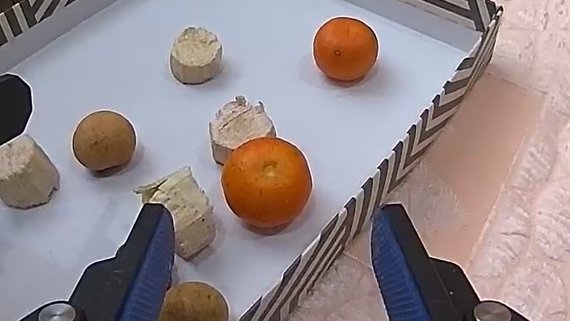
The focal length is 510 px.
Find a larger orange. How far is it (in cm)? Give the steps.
Location: (267, 175)
Opposite edges: (236, 149), (298, 215)
Size in pixels = √((298 - 236)² + (215 - 149)²) = 91 px
True size ≈ 3.4 cm
Distance from the camera = focal length · true size / size in pixels = 510 · 3.4 / 91 = 19.1 cm
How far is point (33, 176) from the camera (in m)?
0.20
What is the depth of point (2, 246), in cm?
19.1
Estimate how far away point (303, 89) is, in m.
0.25
